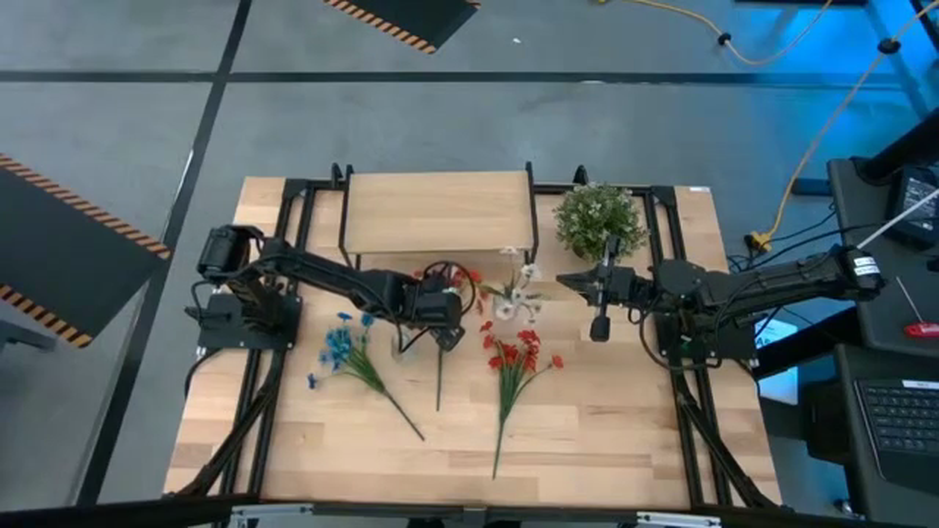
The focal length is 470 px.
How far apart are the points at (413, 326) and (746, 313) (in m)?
0.627
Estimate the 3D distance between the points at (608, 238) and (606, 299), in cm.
10.8
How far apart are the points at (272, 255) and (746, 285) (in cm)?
75.2
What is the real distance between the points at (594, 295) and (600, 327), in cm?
5.6
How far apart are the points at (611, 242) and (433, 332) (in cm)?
38.4
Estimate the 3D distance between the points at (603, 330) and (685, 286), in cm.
14.9
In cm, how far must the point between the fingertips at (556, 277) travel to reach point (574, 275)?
3.2
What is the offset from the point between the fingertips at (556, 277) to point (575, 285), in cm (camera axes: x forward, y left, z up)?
-1.7, -3.1, -1.2
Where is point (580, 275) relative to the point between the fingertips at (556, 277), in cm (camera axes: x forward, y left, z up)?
-1.5, -3.9, 0.6
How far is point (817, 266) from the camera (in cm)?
74.1
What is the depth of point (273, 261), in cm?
67.0
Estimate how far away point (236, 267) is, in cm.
69.6
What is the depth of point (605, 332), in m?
0.787
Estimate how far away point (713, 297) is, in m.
0.782
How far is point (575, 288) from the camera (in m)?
0.827
